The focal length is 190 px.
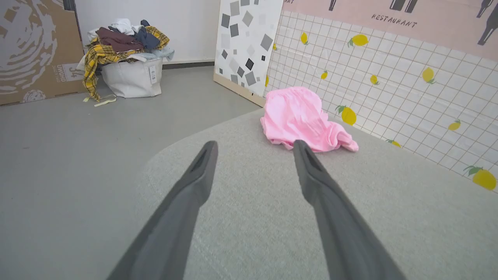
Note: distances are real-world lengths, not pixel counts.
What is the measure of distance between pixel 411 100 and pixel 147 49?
1300mm

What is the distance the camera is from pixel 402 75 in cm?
75.5

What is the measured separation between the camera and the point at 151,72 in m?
1.108

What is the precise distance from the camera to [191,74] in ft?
5.386

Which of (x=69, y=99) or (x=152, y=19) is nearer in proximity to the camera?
(x=69, y=99)

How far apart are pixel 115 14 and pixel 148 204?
4.846ft

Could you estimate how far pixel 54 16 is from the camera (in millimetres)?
867

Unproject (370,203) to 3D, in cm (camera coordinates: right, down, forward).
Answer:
(18.1, 10.4, 27.9)

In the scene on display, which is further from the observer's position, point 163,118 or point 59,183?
point 163,118

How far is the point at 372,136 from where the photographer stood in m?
0.479

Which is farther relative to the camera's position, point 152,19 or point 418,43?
point 152,19

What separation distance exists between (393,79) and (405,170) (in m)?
0.592

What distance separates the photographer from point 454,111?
67.8 cm

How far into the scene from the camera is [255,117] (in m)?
0.466

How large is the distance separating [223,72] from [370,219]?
135.6 centimetres

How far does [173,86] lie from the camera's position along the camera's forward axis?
4.547 ft

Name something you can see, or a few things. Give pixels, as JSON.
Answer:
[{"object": "cardboard sheet", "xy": [30, 51]}, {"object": "pink wall band", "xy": [435, 15]}]

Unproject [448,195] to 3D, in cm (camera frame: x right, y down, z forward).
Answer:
(35.3, 11.0, 32.0)
